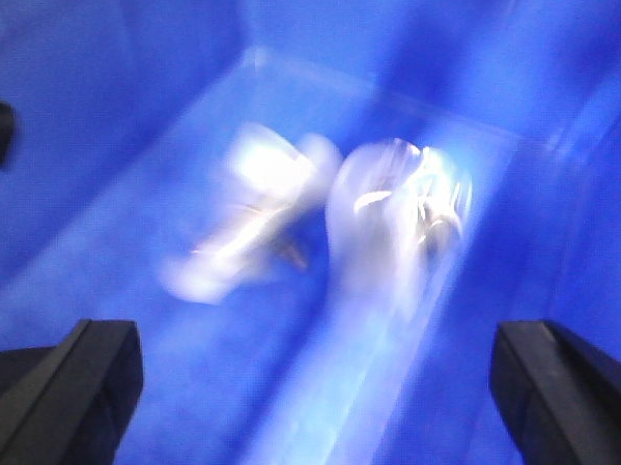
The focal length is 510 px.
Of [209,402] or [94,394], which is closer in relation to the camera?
[94,394]

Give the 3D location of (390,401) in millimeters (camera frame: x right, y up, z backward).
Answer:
(44, -92, -283)

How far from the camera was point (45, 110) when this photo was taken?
10.82 inches

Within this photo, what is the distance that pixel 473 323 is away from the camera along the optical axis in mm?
309

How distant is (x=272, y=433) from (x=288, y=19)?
0.31 meters

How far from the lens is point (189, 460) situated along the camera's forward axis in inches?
10.04

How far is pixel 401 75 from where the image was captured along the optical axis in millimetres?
399

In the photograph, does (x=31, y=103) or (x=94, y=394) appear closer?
(x=94, y=394)

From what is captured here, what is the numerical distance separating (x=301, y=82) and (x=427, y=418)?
0.897 feet

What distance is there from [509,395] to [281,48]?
378 mm

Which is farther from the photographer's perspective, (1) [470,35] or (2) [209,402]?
(1) [470,35]

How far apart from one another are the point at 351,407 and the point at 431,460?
0.05 metres

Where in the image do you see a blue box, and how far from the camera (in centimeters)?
[110, 110], 33.2 centimeters

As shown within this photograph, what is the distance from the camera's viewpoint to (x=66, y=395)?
0.08 meters

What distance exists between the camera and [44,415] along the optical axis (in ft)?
0.25

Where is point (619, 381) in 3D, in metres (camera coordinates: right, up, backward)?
(0.048, -0.023, -0.080)

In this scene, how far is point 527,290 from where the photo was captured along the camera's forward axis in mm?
310

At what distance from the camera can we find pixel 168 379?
292 mm
